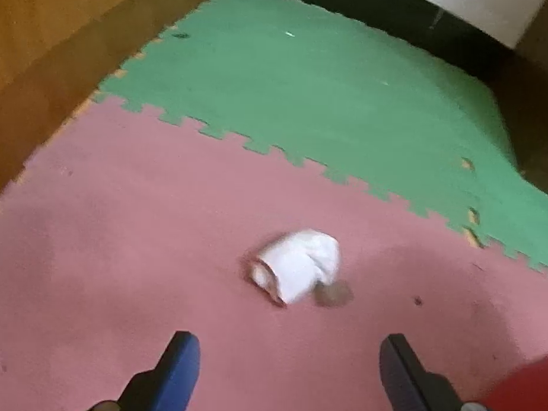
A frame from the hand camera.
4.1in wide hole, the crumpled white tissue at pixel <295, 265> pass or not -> Yes
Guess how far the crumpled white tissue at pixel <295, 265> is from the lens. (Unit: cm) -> Around 31.5cm.
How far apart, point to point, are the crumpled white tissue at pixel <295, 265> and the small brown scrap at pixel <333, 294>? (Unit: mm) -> Best guess: 48mm.
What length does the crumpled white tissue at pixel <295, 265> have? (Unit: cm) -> I'd put the crumpled white tissue at pixel <295, 265> at 8.6cm.
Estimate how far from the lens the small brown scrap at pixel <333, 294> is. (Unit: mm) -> I'd say 333mm.
